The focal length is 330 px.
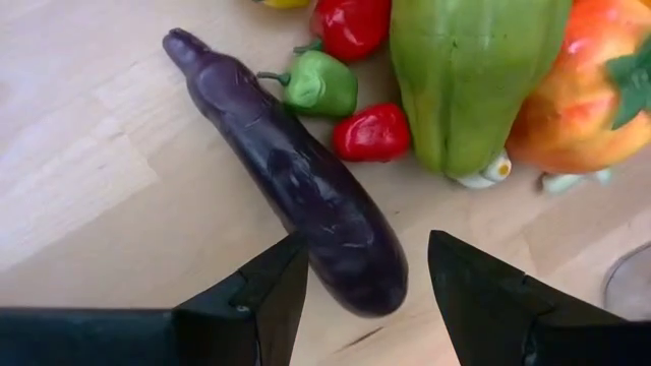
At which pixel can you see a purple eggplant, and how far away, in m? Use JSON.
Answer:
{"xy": [295, 174], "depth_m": 0.125}

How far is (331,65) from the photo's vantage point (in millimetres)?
136

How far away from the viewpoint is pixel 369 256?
12.9 cm

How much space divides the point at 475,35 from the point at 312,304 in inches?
6.25

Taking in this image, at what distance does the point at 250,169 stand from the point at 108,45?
0.270 ft

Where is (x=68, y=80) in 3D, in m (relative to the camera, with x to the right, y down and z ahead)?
(-0.110, -0.045, 0.138)

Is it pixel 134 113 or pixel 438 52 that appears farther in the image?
pixel 134 113

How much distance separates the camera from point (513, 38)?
105 mm

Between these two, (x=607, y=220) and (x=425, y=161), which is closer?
(x=425, y=161)

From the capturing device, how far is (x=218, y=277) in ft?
0.232

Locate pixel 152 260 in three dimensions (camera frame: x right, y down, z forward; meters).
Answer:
(-0.089, 0.038, 0.166)

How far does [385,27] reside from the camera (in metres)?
0.138

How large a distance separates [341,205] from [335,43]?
70mm

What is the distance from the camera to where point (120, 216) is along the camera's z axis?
0.514 feet

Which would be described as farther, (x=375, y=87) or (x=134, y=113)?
(x=375, y=87)

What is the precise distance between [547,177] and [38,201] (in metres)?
0.272

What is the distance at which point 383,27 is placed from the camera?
0.138 m

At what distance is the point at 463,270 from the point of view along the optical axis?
0.081 meters
